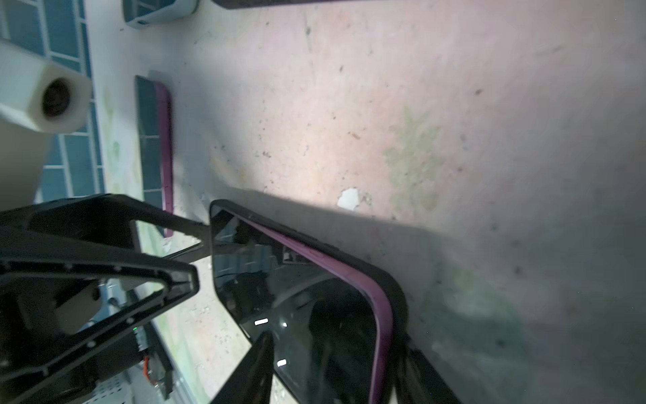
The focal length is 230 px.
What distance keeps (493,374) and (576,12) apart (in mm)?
97

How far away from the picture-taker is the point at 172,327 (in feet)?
0.983

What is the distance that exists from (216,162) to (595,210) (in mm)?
190

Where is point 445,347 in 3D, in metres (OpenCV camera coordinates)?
(0.043, 0.046, 0.083)

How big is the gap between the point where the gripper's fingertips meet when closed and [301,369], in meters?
0.035

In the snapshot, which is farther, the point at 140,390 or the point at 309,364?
the point at 140,390

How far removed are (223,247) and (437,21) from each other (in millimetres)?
153

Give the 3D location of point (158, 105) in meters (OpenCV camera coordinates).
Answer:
(-0.149, -0.087, 0.199)

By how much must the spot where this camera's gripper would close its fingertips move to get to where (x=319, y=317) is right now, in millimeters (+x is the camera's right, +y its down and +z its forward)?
(-3, -5, 10)

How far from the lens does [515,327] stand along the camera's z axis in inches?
2.73

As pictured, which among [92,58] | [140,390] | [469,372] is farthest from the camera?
[140,390]

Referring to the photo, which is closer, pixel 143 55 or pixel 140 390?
pixel 143 55

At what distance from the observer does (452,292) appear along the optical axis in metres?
0.079

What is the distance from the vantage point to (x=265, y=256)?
12.6cm

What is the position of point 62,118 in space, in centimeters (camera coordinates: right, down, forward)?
(-13.3, -4.4, 11.4)

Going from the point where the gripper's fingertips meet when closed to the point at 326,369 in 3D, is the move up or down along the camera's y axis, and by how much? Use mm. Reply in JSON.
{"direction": "down", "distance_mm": 18}

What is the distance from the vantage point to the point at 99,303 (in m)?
0.136

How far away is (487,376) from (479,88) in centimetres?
8.7

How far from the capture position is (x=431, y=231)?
8.1cm

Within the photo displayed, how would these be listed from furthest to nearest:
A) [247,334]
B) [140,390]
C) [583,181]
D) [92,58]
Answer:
[140,390] → [92,58] → [247,334] → [583,181]

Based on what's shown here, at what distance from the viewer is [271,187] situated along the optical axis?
13.3 cm

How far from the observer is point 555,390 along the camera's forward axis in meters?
0.065

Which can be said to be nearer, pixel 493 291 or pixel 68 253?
pixel 493 291

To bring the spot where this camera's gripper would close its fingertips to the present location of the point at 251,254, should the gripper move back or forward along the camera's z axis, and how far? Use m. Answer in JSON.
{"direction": "forward", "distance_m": 0.039}

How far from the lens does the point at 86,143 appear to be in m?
0.465

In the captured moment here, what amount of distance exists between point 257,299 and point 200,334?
157mm
